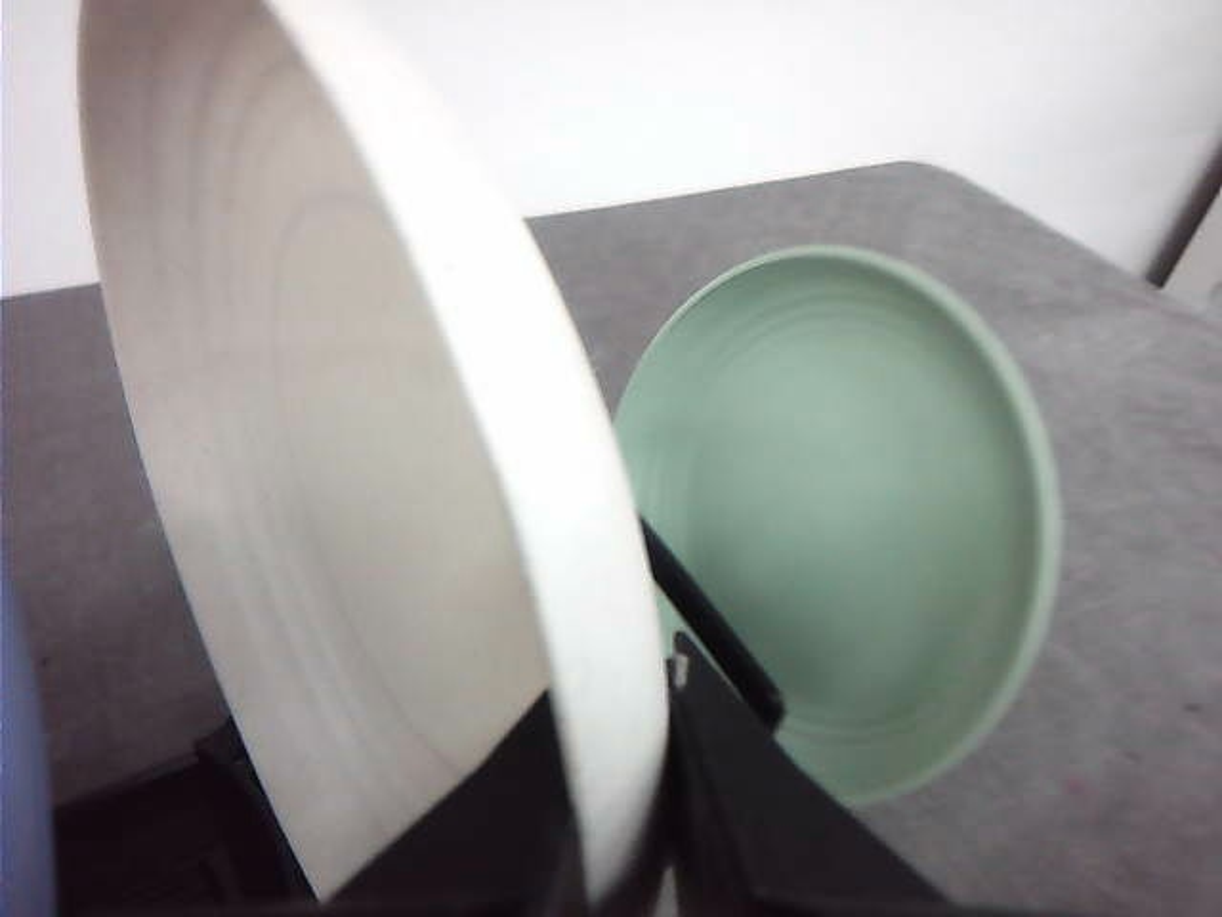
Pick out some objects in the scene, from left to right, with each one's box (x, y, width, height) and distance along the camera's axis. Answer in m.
blue object: [0, 579, 55, 338], 0.154 m
light green bowl: [617, 246, 443, 558], 0.330 m

